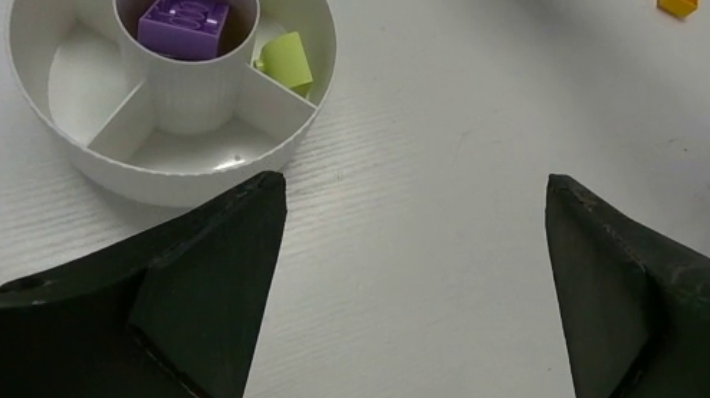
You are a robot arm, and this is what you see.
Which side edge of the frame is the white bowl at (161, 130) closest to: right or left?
left
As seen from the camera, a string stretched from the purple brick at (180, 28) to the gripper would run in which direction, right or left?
right
